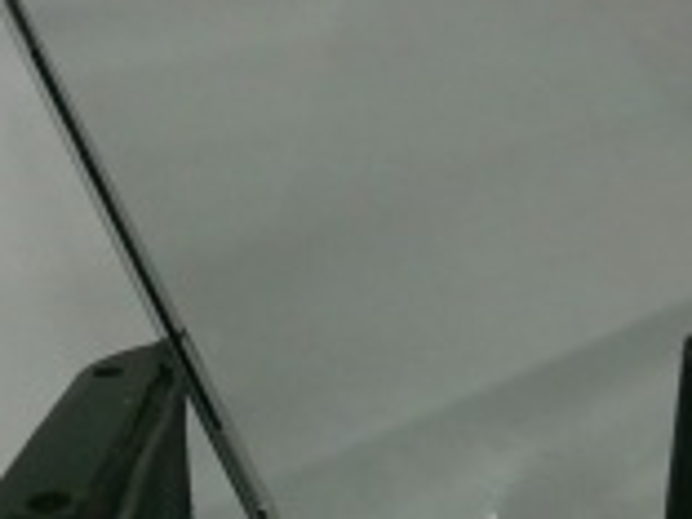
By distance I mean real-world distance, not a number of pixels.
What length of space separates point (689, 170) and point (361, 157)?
69mm

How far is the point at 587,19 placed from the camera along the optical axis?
18.5 centimetres

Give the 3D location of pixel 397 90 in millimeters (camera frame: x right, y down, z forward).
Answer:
(8, -27, 161)

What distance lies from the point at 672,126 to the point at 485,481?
0.087 metres

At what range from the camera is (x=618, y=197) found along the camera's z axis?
17.3 cm

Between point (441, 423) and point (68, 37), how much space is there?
0.250 ft

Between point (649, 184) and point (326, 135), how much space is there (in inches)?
2.51

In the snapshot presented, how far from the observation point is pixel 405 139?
159 mm

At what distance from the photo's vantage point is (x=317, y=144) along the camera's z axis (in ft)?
0.495

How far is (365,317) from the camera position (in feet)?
0.453

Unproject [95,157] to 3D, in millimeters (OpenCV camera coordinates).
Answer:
(-34, -14, 133)

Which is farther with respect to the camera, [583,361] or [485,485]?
[583,361]

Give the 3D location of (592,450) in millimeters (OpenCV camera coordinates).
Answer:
(38, 29, 146)

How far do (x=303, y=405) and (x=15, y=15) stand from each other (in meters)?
0.068

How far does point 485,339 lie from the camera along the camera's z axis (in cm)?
14.9

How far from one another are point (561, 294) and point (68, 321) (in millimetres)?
79

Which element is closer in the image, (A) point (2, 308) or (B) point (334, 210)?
(A) point (2, 308)

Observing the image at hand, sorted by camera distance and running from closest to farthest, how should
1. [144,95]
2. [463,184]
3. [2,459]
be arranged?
[2,459] → [144,95] → [463,184]

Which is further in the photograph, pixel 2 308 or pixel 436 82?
pixel 436 82

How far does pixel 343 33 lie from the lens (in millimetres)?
161

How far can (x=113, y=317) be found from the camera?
121 millimetres

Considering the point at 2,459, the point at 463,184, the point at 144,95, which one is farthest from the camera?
the point at 463,184

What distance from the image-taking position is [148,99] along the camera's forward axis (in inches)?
5.48
